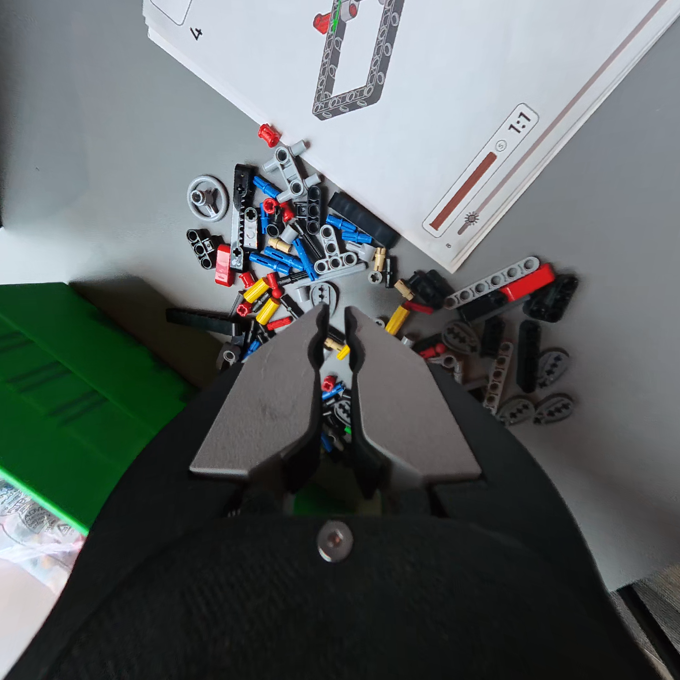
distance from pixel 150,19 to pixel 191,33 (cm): 2
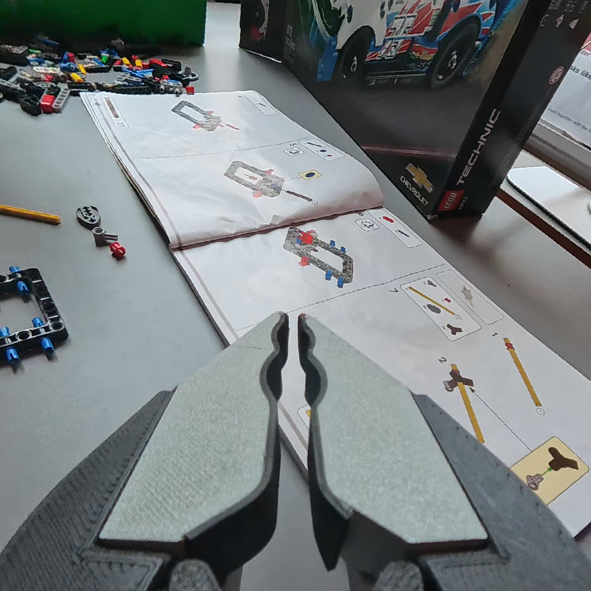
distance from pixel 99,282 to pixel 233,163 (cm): 18
